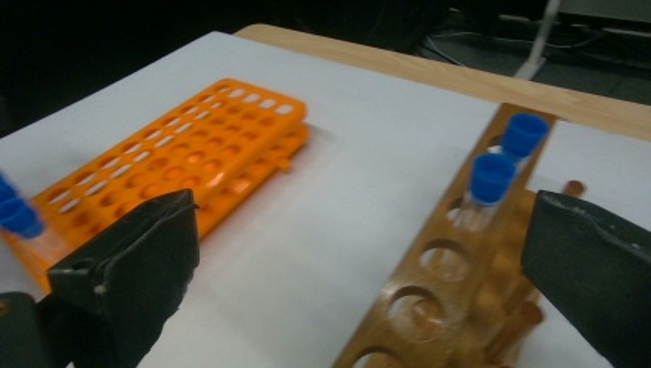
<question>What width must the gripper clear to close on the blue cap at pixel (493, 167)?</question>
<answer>It's about 0.015 meters across.</answer>
